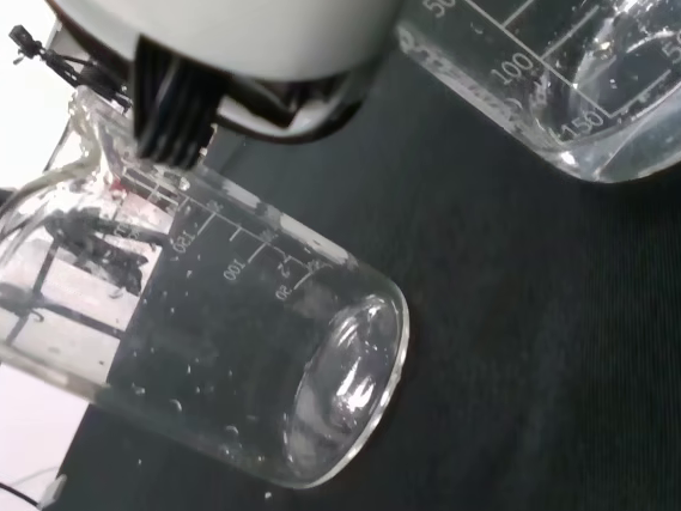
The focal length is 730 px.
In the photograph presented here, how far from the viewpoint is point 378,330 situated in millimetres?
183

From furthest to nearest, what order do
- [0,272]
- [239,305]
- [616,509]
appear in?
[239,305], [0,272], [616,509]

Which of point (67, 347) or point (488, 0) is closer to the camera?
point (488, 0)

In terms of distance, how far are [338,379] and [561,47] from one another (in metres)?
0.10

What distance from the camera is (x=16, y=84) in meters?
4.61

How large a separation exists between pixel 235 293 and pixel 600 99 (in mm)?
90

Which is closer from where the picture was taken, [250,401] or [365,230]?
[250,401]

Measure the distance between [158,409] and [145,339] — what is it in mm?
18

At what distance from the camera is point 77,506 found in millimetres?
410

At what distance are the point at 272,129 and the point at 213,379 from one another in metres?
0.07

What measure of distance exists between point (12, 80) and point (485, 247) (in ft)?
16.42

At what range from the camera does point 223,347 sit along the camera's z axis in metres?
0.17

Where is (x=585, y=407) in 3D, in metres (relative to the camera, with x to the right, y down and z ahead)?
(0.041, 0.026, 0.122)

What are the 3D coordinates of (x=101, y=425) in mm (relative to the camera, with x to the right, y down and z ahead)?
(-152, 108, 471)

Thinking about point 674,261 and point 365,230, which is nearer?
point 674,261

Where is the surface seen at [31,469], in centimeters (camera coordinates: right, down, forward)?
(-113.1, 78.8, 272.3)

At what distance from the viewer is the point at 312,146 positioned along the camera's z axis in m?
0.38

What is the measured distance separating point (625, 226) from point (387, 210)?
113mm

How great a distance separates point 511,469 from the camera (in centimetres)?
13.0

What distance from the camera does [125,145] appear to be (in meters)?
0.16

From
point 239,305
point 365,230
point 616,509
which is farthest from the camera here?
point 365,230

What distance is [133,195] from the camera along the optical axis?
156 mm

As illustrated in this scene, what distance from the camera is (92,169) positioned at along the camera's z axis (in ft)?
0.49
